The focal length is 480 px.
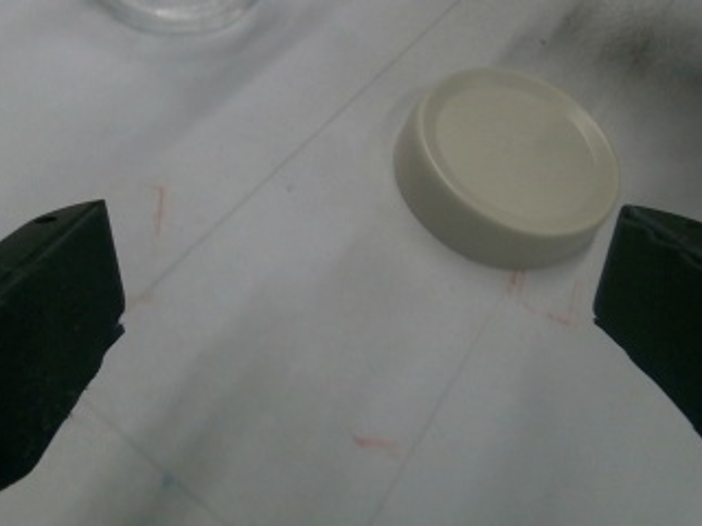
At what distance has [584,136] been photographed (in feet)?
0.620

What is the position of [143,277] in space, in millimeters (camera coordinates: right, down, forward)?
(-65, 4, 146)

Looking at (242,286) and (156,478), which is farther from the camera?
(242,286)

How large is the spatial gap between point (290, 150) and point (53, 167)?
8.2cm

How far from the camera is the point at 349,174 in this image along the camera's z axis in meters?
0.182

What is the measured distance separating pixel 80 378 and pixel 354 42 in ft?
0.629

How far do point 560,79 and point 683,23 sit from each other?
0.385ft

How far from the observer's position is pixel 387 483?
0.133 m

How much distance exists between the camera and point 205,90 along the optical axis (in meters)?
0.186

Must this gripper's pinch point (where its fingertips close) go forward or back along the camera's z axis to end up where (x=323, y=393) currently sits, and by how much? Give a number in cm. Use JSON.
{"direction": "forward", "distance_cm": 3.3}

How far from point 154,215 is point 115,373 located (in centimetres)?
5.4

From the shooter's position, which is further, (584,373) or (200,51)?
(200,51)

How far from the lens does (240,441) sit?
130 mm

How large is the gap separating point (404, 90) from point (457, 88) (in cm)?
2.8

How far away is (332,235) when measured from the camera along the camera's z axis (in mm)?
167

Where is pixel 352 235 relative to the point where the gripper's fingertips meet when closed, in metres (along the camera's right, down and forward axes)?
(0.000, -0.005, 0.061)

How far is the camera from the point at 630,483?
14.9 cm

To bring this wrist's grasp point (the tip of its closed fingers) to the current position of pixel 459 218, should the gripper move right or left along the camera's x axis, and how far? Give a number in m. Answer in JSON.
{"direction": "right", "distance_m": 0.037}

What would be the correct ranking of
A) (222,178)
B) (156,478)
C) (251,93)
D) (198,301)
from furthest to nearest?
(251,93) → (222,178) → (198,301) → (156,478)

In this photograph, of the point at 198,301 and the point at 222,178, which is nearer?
the point at 198,301

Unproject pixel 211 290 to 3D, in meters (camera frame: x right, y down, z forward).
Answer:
(-0.044, 0.009, 0.148)

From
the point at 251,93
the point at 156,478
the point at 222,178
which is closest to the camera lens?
the point at 156,478

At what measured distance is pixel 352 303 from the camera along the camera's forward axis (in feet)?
0.514

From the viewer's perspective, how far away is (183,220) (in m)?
0.158

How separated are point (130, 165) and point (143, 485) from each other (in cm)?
10.4

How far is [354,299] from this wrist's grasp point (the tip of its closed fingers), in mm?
52

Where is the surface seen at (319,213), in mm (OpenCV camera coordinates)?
(-12, -18, 170)
